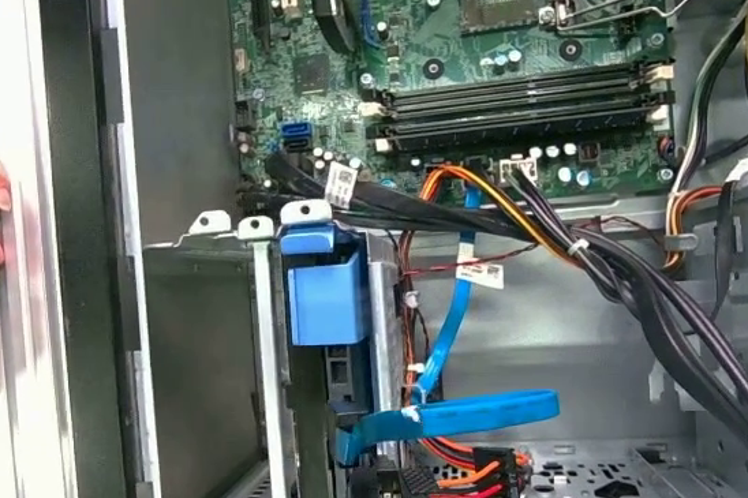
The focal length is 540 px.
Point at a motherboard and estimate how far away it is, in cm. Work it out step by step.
Pixel: (392, 64)
Edge pixels: (236, 75), (669, 75)
Span in the image = 669 - 236 = 433 px
Real span ≈ 23.7 cm
Depth = focal length · real span / span in the image = 540 · 23.7 / 433 = 29.6 cm
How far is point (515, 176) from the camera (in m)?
0.271
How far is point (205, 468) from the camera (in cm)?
24.6
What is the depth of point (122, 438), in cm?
17.6
